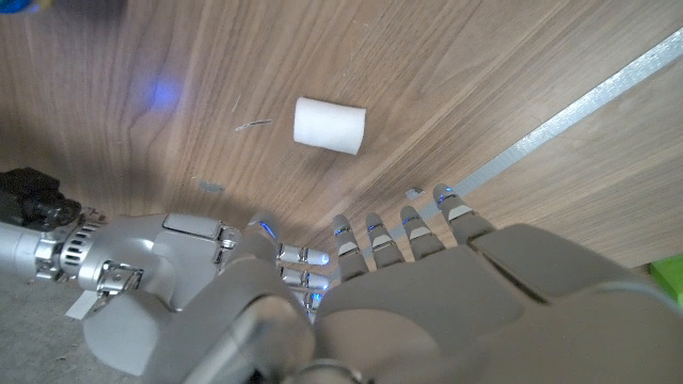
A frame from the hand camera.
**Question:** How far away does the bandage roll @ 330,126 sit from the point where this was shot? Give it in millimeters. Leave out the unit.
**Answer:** 180

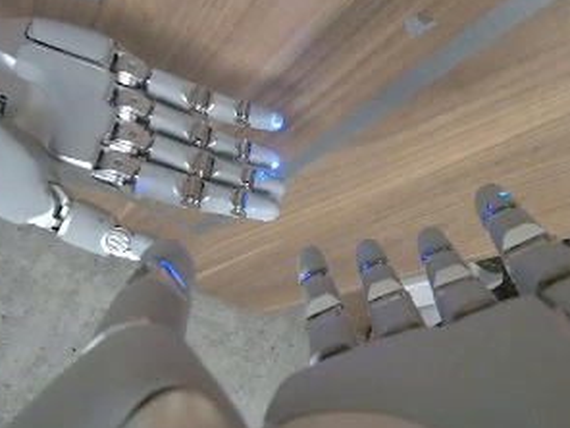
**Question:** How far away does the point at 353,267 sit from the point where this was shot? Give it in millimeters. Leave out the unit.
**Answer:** 594

